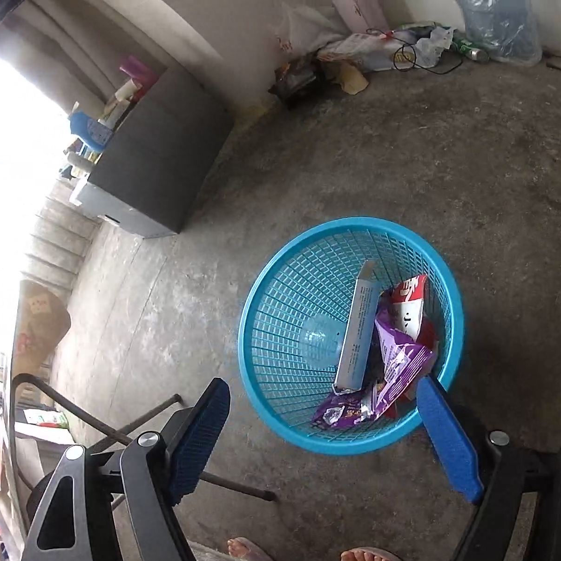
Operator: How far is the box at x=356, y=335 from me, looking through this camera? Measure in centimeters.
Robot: 31.4
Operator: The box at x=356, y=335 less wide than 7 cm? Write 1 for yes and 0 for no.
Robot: 1
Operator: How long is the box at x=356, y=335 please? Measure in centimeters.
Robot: 15.9
